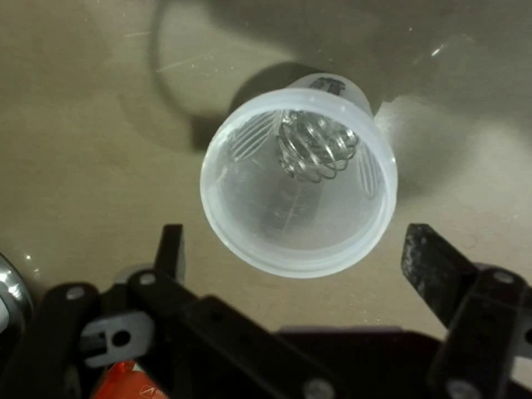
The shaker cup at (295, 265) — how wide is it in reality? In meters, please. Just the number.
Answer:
0.093
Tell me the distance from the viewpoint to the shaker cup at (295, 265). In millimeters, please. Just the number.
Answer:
208
